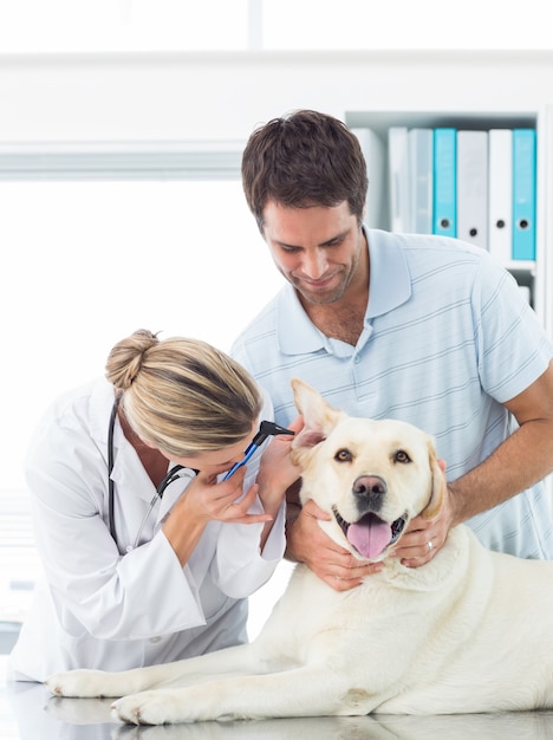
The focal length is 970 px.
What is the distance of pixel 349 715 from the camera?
1482 millimetres

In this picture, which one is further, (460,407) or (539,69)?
(539,69)

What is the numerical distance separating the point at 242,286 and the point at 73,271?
0.59m

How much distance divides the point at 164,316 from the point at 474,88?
1245 millimetres

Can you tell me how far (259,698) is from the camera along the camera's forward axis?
1439mm

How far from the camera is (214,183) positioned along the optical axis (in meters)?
3.25

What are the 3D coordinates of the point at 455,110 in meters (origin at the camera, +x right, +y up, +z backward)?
(0.52, 0.76, -2.83)

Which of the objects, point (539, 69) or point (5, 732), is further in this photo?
point (539, 69)

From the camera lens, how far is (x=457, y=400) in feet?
5.98

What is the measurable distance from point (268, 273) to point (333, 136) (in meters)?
1.58

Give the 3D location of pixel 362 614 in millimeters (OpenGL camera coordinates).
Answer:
(137, -391, -1556)

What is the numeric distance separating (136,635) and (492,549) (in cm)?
73

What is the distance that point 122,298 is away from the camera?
3.33 meters

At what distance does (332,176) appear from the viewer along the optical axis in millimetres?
1656

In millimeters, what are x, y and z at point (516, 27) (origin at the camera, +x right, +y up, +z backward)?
(786, 1119, -3176)

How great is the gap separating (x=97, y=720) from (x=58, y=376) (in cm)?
200

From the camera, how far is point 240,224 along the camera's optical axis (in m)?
3.30

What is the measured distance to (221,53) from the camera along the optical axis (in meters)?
2.93

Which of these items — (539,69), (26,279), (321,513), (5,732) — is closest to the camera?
(5,732)

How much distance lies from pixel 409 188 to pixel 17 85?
1.25 meters

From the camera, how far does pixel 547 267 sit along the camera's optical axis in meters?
2.79

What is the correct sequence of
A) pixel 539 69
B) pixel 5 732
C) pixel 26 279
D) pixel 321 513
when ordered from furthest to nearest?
pixel 26 279, pixel 539 69, pixel 321 513, pixel 5 732

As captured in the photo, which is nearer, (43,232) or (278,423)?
(278,423)
